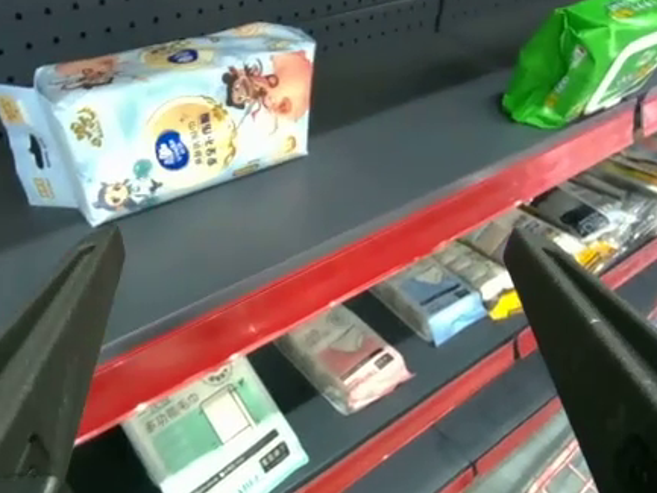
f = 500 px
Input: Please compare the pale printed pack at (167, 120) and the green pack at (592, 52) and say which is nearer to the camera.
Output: the pale printed pack
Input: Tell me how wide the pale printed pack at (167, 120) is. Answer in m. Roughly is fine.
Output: 0.12 metres
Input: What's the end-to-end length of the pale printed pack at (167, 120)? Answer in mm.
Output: 259 millimetres
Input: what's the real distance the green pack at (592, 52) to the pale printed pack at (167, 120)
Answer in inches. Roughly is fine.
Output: 15 inches
